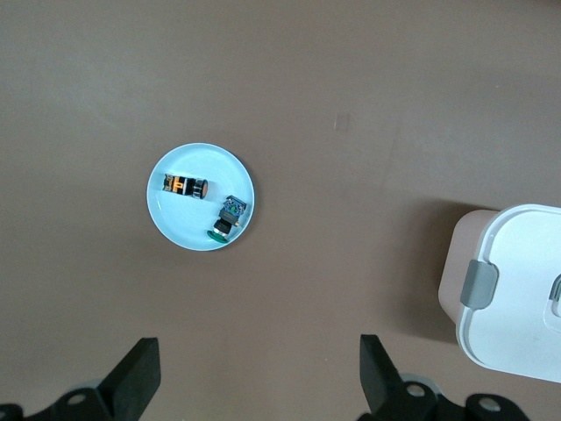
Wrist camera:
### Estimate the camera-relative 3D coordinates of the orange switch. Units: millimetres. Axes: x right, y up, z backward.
-162, 48, -563

